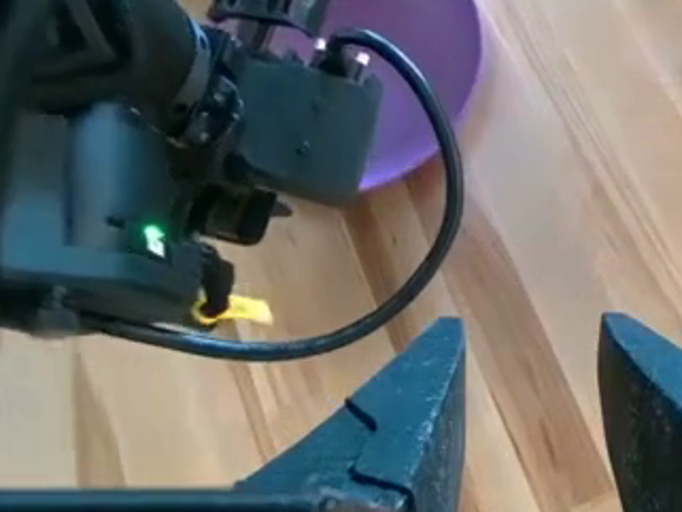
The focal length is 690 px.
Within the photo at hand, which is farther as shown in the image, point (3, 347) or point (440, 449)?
point (3, 347)

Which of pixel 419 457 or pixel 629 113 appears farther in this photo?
pixel 629 113

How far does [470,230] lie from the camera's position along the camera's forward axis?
42.7 centimetres

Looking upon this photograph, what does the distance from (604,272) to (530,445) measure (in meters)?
0.110

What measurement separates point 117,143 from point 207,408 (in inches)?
10.51

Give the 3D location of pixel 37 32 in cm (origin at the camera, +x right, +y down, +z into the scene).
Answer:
(-7.7, -5.8, 19.1)

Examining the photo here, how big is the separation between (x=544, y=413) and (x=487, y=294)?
0.078 m

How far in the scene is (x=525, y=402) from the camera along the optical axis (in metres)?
0.393

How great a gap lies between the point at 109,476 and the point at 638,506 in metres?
0.429

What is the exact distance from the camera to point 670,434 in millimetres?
71

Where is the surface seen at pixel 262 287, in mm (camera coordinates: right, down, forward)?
(-48, 20, 460)

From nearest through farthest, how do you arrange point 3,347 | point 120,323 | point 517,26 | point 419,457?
point 419,457, point 120,323, point 517,26, point 3,347

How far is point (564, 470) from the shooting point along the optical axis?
37.8 cm

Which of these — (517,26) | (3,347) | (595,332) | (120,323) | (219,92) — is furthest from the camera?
(3,347)

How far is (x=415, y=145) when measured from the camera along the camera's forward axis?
43.7 centimetres

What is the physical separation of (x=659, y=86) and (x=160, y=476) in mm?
395

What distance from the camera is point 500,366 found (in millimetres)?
402

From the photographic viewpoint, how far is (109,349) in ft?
1.579

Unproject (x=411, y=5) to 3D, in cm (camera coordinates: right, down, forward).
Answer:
(4.9, -17.3, 46.8)

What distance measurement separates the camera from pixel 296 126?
0.285 meters

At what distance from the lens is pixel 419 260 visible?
43.3 centimetres

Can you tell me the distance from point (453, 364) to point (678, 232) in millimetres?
356

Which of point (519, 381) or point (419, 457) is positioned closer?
point (419, 457)
